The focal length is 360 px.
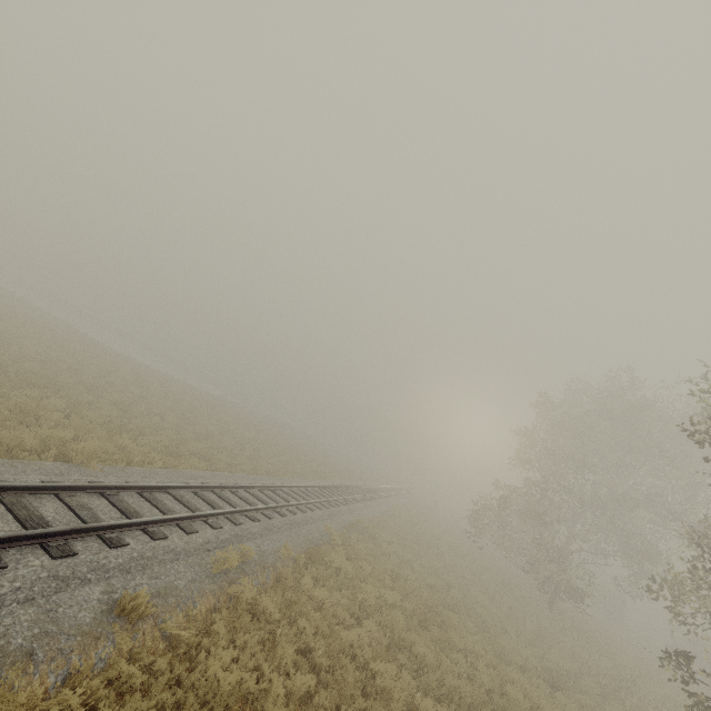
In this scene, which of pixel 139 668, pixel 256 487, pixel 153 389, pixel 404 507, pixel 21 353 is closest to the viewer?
pixel 139 668

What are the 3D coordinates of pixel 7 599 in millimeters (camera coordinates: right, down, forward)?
(-4749, 3325, 4848)

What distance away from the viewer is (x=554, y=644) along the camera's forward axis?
17.5 metres

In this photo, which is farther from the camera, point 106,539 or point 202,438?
point 202,438

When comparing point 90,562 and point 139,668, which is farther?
point 90,562

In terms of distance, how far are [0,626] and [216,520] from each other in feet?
19.2

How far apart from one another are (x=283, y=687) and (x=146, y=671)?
8.25 feet

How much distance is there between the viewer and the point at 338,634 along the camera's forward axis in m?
8.38

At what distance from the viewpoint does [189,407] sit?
27031 millimetres

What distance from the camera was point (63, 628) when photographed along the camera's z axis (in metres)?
4.95

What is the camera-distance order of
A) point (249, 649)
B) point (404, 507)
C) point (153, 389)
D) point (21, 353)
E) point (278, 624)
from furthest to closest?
1. point (404, 507)
2. point (153, 389)
3. point (21, 353)
4. point (278, 624)
5. point (249, 649)

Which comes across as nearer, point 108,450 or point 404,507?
point 108,450

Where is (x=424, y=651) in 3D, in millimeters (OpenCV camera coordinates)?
(1855, 7912, 9500)

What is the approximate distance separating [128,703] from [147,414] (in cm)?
1762

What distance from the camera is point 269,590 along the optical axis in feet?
29.3

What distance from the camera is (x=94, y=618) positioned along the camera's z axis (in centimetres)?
536

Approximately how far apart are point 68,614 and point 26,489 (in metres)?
3.12

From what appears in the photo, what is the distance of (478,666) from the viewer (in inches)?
434

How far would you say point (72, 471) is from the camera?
30.0 feet

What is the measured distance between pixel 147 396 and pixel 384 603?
20.2 meters
